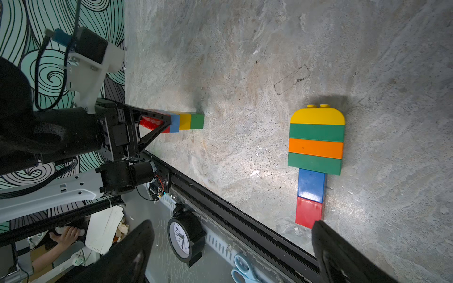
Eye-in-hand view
The approach-axis offset between the TCP and the red lego brick at <309, 209> is 0.094 meters.
Measured along the approach axis, the fingertips are short of the green brick at <315, 163> by 0.112 meters.
Relative to the end effector, the red lego brick at <309, 209> falls on the right.
Aligning the TCP with the green brick at <315, 163> requires a shift to the right.
